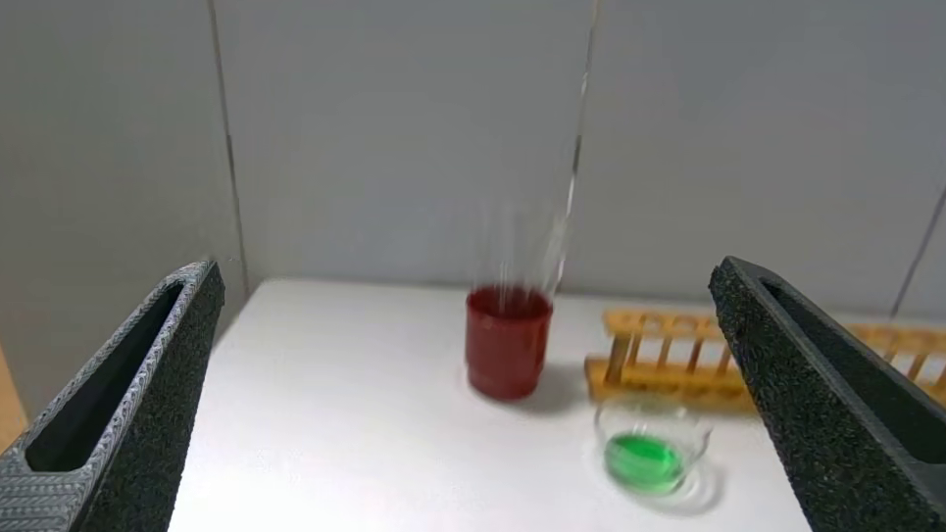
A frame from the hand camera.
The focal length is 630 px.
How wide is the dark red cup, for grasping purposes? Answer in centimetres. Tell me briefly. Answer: Approximately 7.4 centimeters.
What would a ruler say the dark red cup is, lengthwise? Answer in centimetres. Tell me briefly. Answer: I'd put the dark red cup at 10.8 centimeters.
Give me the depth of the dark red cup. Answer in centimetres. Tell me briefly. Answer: I'd say 61.3 centimeters.
